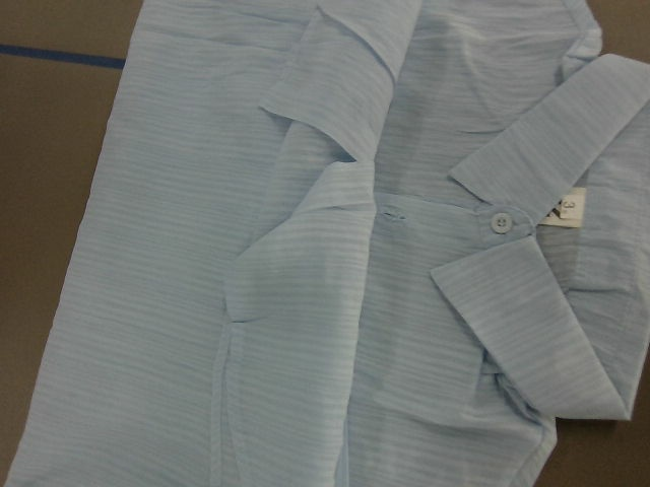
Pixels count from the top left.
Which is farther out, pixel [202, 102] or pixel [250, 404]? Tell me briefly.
Looking at pixel [202, 102] and pixel [250, 404], the one further back is pixel [202, 102].
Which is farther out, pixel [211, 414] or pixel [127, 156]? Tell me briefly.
Looking at pixel [211, 414] and pixel [127, 156], the one further back is pixel [127, 156].
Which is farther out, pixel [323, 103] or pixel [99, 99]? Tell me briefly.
Looking at pixel [323, 103] and pixel [99, 99], the one further back is pixel [99, 99].
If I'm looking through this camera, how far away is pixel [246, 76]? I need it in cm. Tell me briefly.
The distance between the lens and pixel [246, 76] is 36.0 cm.
